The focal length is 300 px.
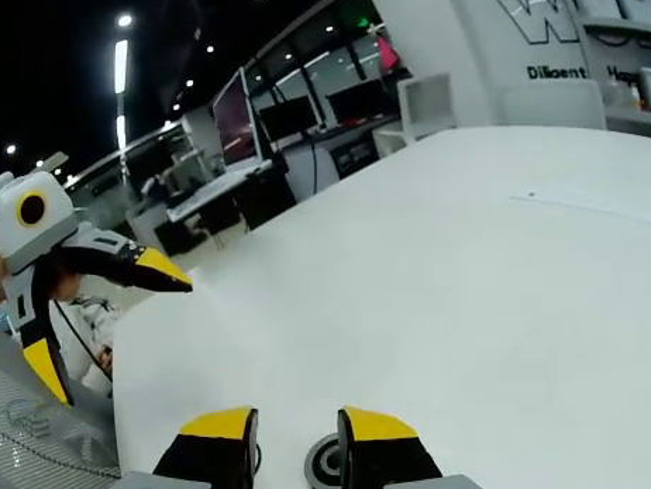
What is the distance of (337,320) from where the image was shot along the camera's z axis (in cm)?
27.8

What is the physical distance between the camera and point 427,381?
18.7 cm

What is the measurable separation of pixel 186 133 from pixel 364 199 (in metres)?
4.346

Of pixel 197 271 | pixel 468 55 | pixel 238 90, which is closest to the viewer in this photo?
pixel 197 271

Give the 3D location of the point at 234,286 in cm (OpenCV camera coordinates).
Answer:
(-12.9, 6.0, 40.9)

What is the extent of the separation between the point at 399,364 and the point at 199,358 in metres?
0.211

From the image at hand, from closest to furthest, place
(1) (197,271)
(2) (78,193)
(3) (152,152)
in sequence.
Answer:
(1) (197,271)
(3) (152,152)
(2) (78,193)

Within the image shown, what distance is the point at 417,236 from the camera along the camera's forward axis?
0.371 m

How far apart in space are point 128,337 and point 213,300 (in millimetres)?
164

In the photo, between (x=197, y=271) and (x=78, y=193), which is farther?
(x=78, y=193)

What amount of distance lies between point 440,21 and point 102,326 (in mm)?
2357

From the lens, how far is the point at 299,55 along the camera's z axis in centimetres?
331.1

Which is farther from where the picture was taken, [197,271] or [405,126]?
[405,126]

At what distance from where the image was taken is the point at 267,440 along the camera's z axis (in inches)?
7.01

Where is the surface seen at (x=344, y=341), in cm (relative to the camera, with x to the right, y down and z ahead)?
(1.7, 8.4, 25.0)

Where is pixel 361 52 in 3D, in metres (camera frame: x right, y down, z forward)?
(0.445, -2.137, 2.828)

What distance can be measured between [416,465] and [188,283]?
0.586ft

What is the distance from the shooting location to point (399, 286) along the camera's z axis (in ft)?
0.965

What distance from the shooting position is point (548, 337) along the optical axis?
172 millimetres

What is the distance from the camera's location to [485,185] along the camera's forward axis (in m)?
0.442

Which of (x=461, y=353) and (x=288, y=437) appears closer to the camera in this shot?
(x=288, y=437)

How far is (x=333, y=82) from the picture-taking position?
3.288 metres

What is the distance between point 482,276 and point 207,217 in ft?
9.463
